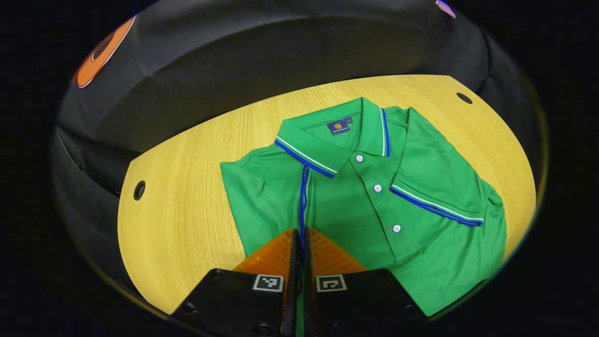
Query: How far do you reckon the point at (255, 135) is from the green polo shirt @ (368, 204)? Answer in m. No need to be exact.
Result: 0.20 m
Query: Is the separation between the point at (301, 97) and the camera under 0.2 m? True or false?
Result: false
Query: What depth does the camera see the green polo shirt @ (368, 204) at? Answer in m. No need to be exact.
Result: 0.16 m
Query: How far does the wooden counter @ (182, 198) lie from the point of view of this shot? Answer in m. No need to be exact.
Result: 0.21 m
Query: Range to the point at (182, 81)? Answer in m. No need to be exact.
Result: 0.20 m
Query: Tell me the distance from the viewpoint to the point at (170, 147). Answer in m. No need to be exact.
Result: 0.29 m
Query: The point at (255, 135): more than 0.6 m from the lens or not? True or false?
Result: false
